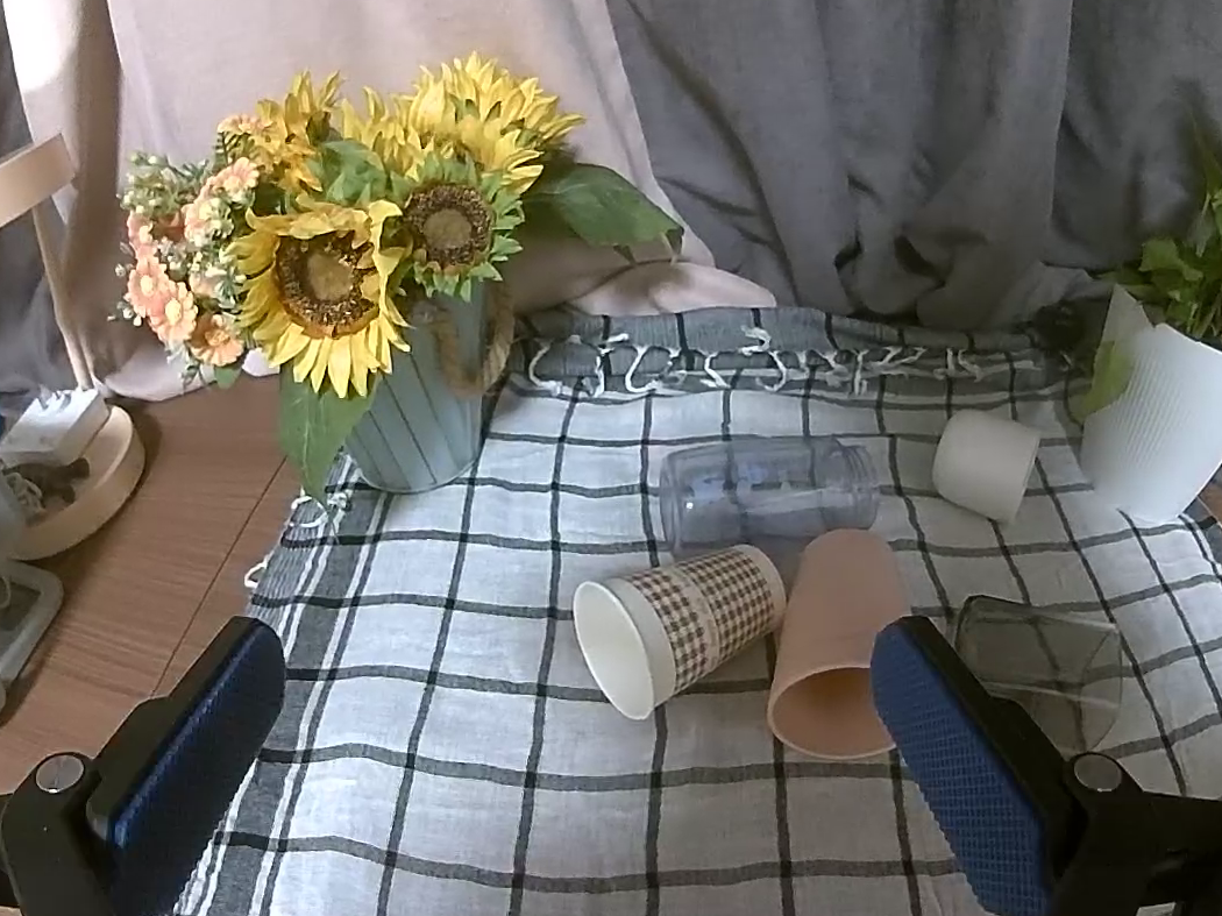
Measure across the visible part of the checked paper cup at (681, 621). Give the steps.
True size: about 5.8 cm
Edges: (668, 566), (696, 683)
Size in pixels = sqrt((696 - 668)^2 + (683 - 566)^2) = 120 px
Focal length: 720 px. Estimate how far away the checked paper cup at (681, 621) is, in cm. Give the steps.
Depth = focal length * true size / size in pixels = 720 * 5.8 / 120 = 34.8 cm
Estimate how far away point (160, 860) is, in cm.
6.2
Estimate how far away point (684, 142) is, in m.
0.544
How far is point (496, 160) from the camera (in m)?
0.376
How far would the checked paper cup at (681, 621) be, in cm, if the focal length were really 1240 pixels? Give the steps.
Depth = focal length * true size / size in pixels = 1240 * 5.8 / 120 = 59.9 cm
